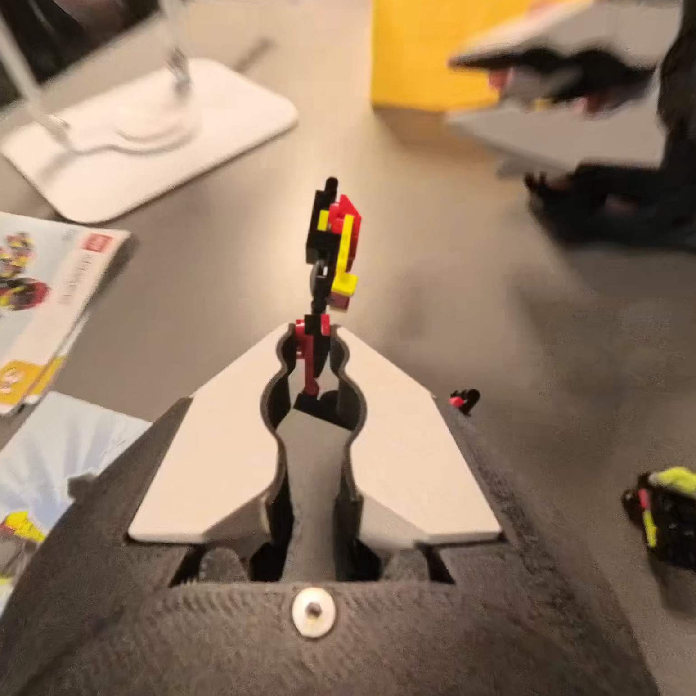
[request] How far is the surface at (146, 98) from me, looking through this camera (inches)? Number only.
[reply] 13.5
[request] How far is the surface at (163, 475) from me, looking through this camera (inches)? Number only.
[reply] 2.7
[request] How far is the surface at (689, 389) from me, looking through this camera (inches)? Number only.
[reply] 8.4
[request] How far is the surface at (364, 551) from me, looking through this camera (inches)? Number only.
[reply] 6.2
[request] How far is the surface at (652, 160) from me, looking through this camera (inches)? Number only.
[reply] 7.3
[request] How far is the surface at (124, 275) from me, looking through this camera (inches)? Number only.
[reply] 9.2
